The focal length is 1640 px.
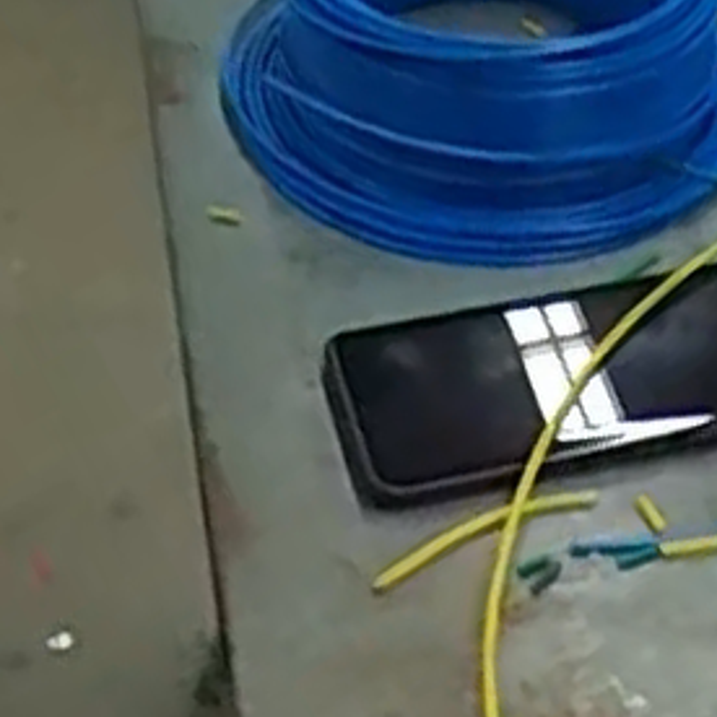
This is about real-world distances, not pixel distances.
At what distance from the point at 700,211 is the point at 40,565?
81.6 centimetres

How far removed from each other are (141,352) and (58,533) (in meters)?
0.16

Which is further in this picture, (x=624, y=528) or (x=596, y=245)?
(x=596, y=245)

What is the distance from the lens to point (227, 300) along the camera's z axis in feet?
1.98

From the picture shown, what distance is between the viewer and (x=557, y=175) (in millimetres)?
615

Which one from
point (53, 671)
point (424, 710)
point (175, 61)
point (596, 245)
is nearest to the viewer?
point (424, 710)

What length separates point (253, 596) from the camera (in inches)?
20.48

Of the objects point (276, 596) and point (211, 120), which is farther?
point (211, 120)

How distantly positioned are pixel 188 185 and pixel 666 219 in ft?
0.61

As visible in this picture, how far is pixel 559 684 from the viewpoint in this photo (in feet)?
1.56

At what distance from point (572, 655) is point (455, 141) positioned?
21.0cm

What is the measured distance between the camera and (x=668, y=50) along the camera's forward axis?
61.4cm

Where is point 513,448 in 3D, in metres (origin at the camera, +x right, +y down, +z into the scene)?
(0.049, 0.029, 0.521)

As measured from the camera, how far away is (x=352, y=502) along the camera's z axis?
0.53 metres

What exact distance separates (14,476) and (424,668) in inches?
35.96

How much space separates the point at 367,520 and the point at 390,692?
6.5cm

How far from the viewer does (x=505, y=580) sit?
0.49 m

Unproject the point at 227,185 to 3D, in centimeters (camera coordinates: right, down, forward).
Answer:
(-5.0, -6.6, 63.2)

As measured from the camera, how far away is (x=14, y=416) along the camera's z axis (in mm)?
1327

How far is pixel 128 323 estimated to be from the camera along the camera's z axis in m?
1.38

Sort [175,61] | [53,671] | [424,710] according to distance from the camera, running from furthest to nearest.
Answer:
[53,671], [175,61], [424,710]

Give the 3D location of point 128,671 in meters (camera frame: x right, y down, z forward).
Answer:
(-0.159, 0.219, 1.189)
